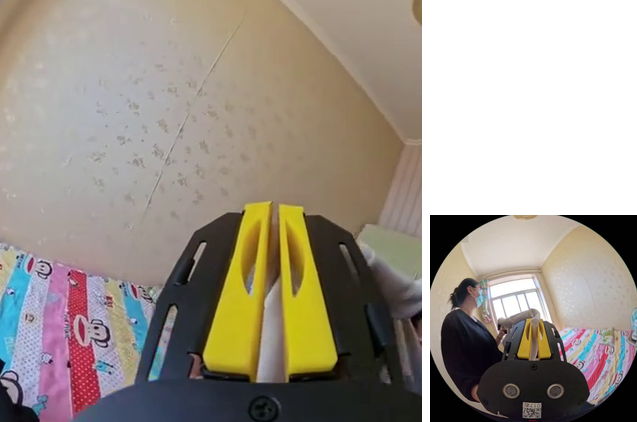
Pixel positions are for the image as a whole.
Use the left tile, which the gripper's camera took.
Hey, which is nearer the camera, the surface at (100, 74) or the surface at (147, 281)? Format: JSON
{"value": "surface at (100, 74)"}

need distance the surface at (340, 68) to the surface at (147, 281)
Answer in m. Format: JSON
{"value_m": 2.06}

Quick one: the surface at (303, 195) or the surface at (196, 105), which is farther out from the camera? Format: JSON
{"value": "surface at (303, 195)"}

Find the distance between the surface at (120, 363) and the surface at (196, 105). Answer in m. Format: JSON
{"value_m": 1.28}

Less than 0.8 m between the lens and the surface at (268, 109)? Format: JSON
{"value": false}

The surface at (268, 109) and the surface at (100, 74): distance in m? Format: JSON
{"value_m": 1.01}

